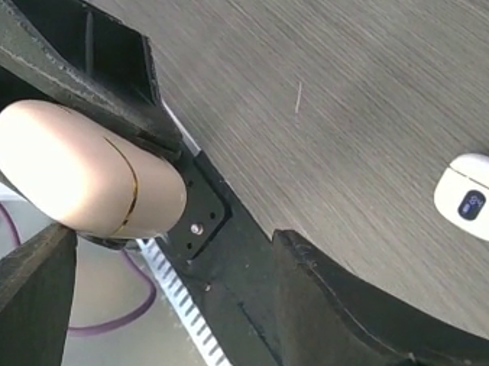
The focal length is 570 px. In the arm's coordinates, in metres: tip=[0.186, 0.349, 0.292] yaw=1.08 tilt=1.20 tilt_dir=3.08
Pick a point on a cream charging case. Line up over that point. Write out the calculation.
Cream charging case: at (483, 196)
Where the gripper would land: (170, 241)
Error right in the picture: about -0.003 m
Error up in the picture: about 0.031 m
Picture right, in the arm's axes = (cos(yaw), sin(yaw)) = (cos(1.08), sin(1.08)) = (0.471, 0.882)
Picture up, in the arm's axes = (-sin(yaw), cos(yaw)) = (-0.882, 0.471)
Move = error right * picture right + error up * picture up = -0.003 * (0.471, 0.882) + 0.031 * (-0.882, 0.471) = (-0.029, 0.012) m
New position = tip + move = (0.186, 0.349) + (-0.029, 0.012) = (0.157, 0.361) m
Length of the move = sqrt((-0.029)^2 + 0.012^2) = 0.031 m
Already lined up (within 0.02 m)? 0.031 >= 0.02, so no
